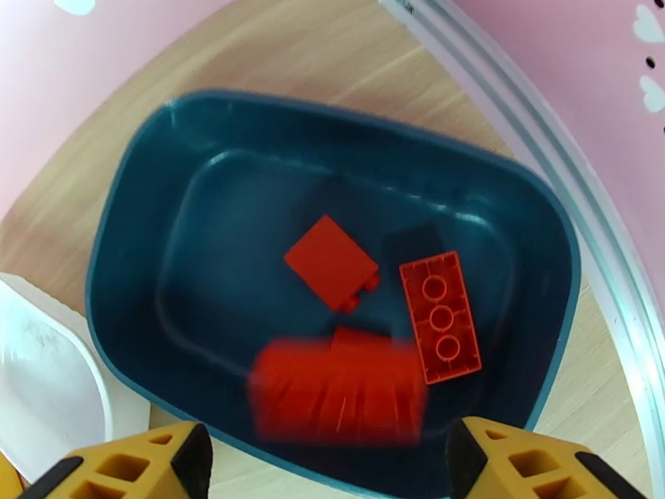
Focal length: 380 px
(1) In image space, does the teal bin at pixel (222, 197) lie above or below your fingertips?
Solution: The teal bin at pixel (222, 197) appears above the fingertips in the shot.
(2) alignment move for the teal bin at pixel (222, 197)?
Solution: It needs 68 mm to the left and 9 mm up.
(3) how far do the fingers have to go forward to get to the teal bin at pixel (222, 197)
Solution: About 172 mm, forward only.
